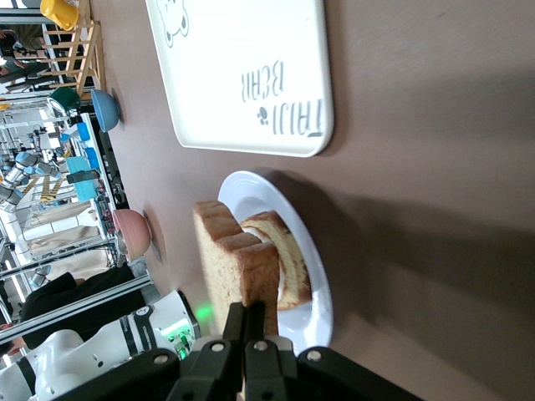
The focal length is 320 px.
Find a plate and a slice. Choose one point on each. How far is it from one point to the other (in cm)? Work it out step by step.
Plate: at (247, 194), depth ~ 35.7 cm
Slice: at (266, 225), depth ~ 33.1 cm
Offset in the image plane ~ 3.9 cm
Depth offset = 35.7 - 33.1 = 2.6 cm
Total distance = sqrt(offset in the image plane**2 + depth offset**2) = sqrt(3.9**2 + 2.6**2) = 4.7 cm
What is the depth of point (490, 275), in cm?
18.9
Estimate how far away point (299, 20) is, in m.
0.254
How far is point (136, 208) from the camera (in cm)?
129.5
